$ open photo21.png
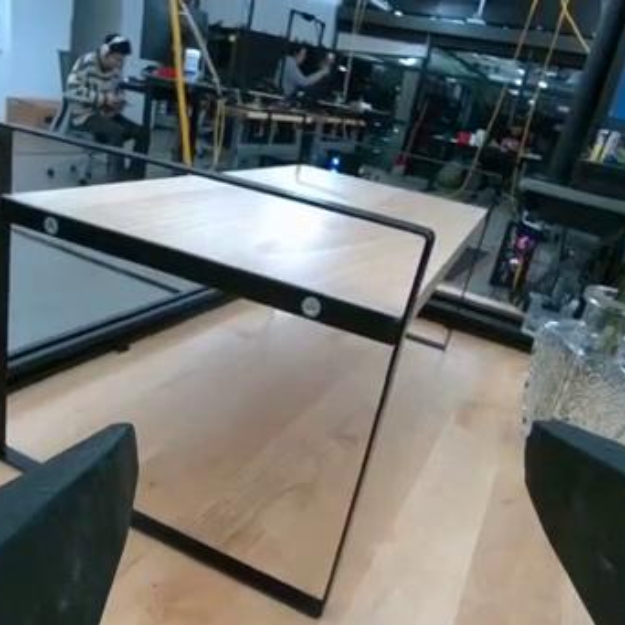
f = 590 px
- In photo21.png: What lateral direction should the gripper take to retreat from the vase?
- left
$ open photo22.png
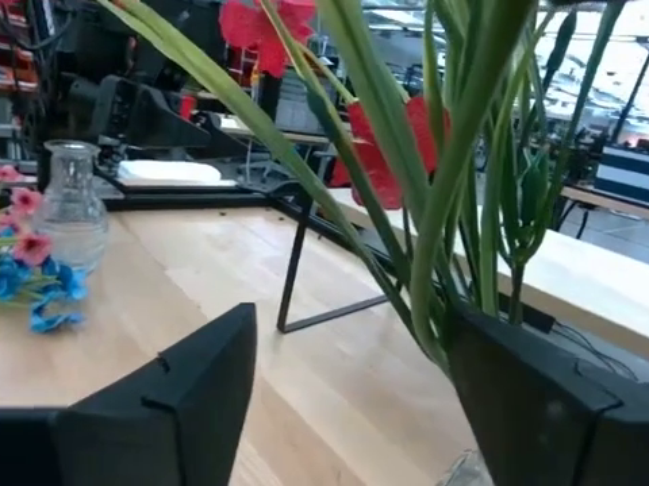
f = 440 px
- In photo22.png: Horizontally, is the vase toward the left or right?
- left
